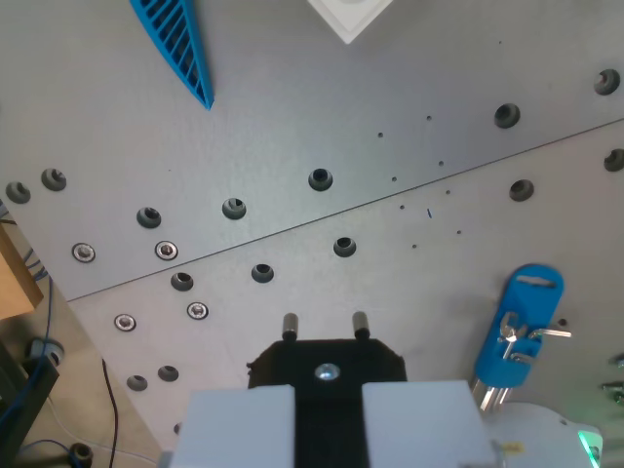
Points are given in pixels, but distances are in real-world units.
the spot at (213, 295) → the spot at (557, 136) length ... 0.292 metres.
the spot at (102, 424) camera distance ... 1.777 metres.
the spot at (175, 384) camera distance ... 0.529 metres.
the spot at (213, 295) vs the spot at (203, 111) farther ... The spot at (213, 295).
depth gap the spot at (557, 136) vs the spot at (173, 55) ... 0.064 metres.
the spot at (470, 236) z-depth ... 0.469 metres.
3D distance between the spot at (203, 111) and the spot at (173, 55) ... 0.053 metres.
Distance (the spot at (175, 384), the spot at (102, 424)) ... 1.406 metres.
